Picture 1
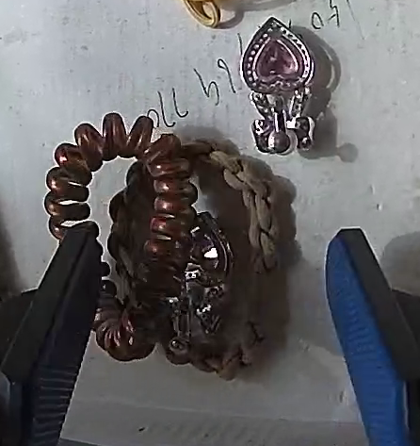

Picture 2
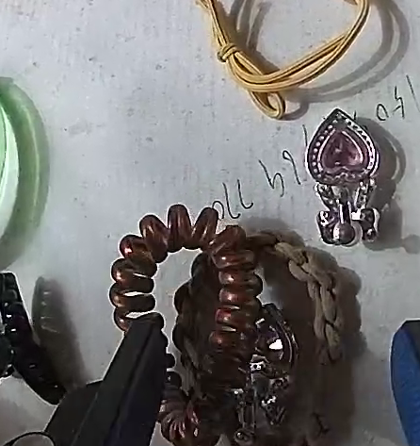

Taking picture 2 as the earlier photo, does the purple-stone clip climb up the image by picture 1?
yes
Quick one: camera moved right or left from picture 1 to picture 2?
left
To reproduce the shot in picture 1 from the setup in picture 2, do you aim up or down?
down
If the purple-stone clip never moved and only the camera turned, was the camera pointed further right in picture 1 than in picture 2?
yes
